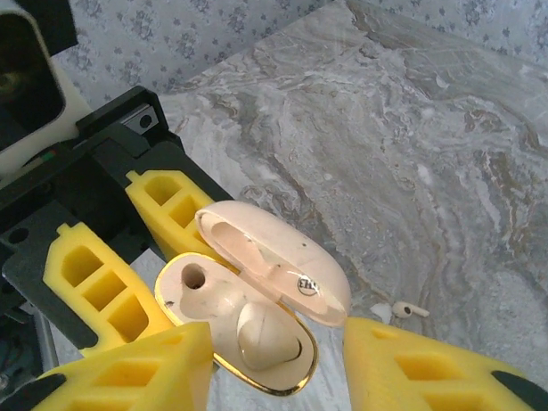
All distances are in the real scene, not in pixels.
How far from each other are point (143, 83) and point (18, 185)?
0.60 m

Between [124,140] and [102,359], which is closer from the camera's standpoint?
[102,359]

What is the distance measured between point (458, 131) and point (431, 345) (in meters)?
0.44

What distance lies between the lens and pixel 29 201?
119 millimetres

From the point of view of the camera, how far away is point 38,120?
0.344 ft

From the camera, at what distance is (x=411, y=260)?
1.161 feet

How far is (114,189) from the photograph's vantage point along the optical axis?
13.3 centimetres

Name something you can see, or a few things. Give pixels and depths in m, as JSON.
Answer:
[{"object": "small white fleck", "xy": [380, 311], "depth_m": 0.330}]

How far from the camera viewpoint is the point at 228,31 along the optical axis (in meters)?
0.69

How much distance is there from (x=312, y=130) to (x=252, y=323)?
1.403 ft

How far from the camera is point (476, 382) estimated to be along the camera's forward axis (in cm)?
6.0

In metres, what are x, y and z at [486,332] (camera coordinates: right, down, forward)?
(0.186, 0.112, 0.302)

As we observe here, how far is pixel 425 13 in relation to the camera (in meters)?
0.62

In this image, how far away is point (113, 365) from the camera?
2.77 inches

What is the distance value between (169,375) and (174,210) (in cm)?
6.6

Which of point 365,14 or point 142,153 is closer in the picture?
point 142,153

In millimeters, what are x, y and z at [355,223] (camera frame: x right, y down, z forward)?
(91, 20, 392)
